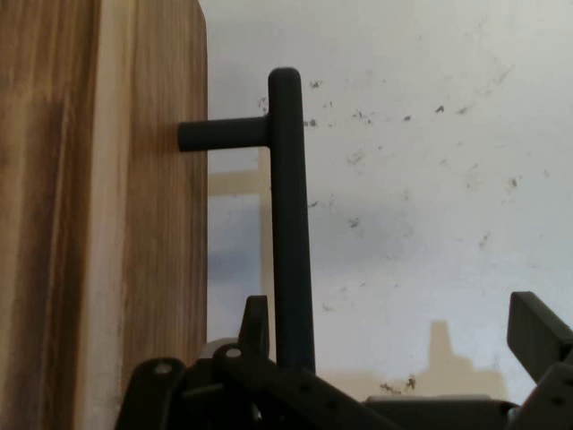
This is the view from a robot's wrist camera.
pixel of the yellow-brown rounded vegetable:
Can't see any yellow-brown rounded vegetable
handle bar position in the image:
<288, 216>
